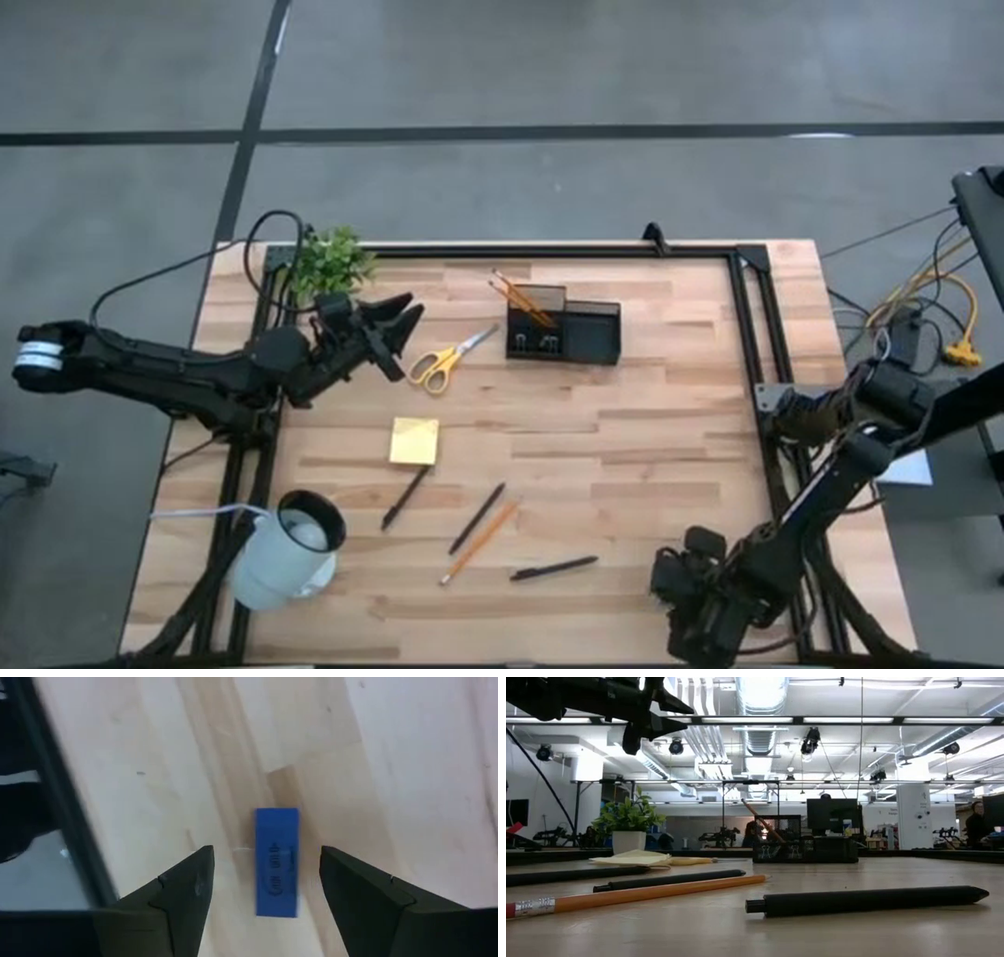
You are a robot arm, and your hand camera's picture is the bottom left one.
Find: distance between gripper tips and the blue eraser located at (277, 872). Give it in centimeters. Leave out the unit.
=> 0.7
